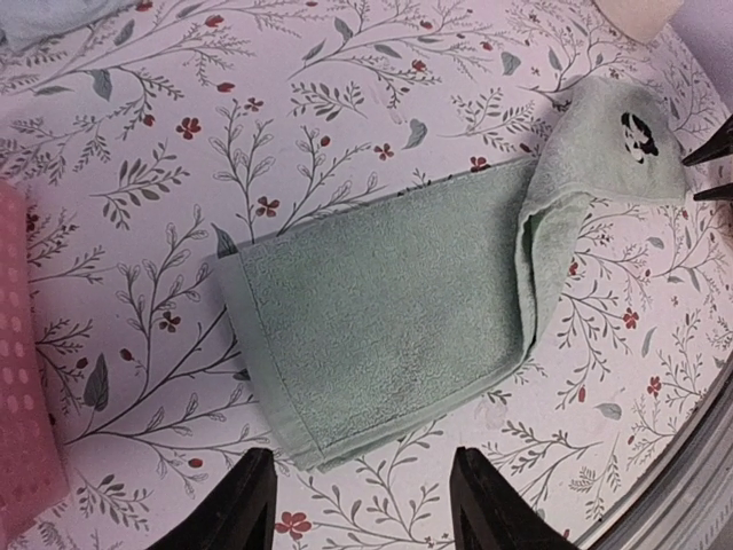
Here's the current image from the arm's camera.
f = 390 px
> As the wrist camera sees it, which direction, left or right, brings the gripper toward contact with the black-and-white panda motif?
right
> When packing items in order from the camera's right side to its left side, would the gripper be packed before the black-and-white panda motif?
no
